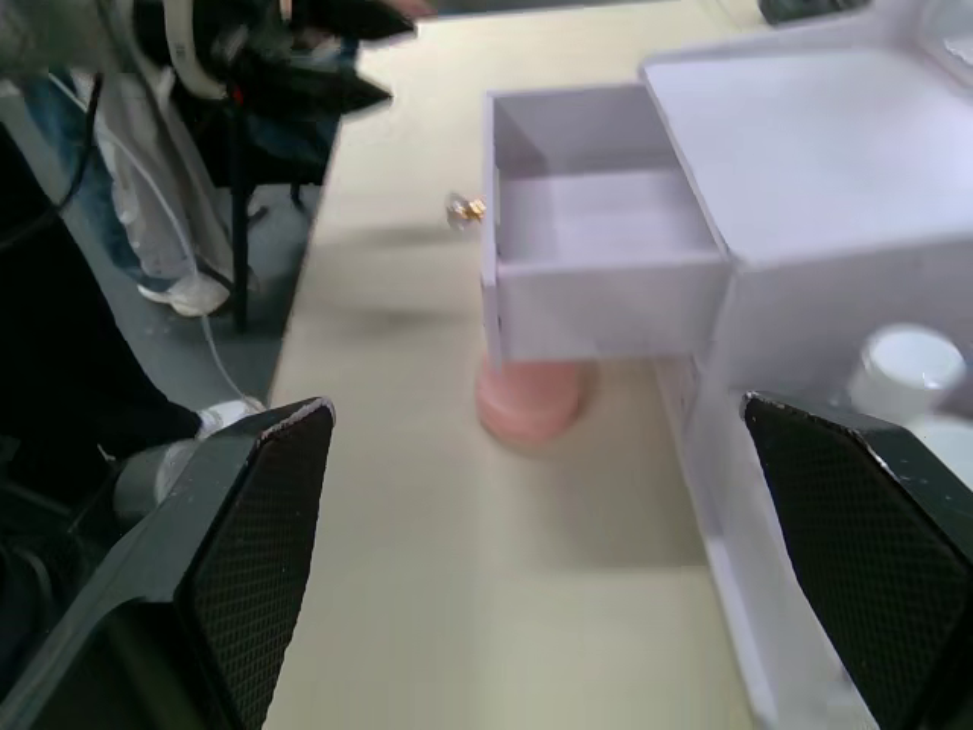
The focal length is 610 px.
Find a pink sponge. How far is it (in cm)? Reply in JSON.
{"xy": [528, 402], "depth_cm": 29.6}
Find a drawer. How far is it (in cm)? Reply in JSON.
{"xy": [630, 262], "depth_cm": 20.6}
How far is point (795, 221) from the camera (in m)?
0.205
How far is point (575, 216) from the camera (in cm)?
29.5
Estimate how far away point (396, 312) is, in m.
0.372
